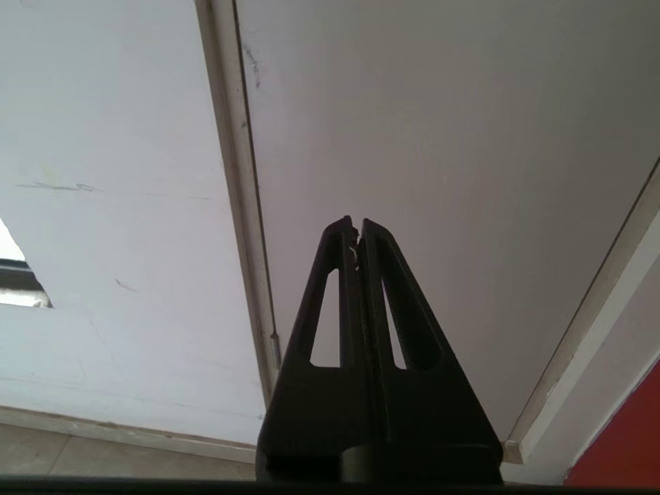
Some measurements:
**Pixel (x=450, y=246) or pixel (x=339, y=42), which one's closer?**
pixel (x=339, y=42)

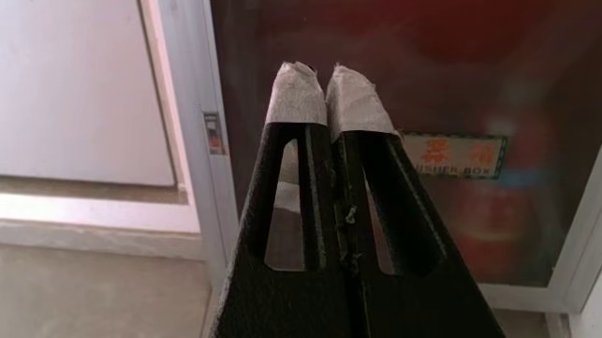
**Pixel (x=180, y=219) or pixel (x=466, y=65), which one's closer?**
pixel (x=466, y=65)

